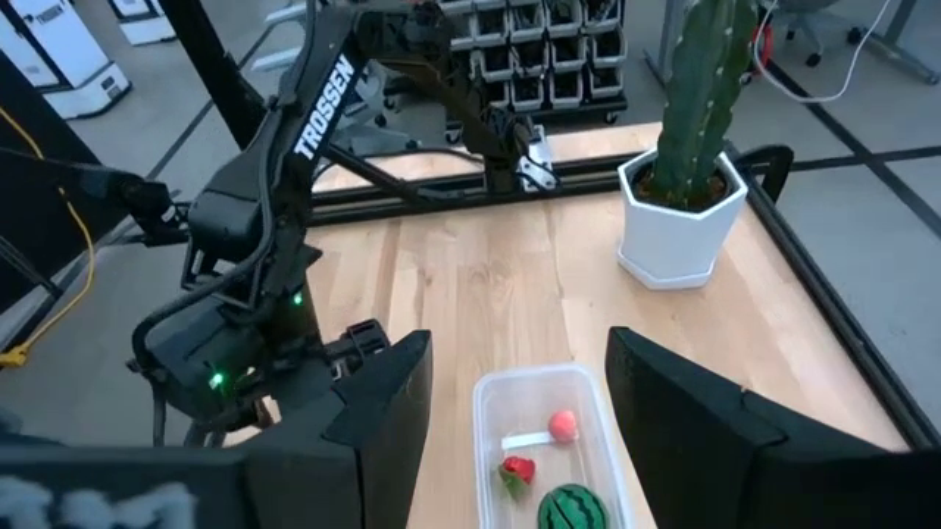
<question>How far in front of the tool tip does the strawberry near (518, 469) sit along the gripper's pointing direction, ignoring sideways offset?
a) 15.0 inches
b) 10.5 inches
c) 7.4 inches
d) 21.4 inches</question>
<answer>b)</answer>
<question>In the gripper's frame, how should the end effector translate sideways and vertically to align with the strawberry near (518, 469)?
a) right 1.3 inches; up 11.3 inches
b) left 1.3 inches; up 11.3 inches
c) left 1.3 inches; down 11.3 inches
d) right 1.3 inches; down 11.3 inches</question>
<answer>d)</answer>
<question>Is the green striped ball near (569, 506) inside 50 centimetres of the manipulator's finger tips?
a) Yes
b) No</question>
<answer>a)</answer>
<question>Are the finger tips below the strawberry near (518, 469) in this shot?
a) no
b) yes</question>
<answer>a)</answer>
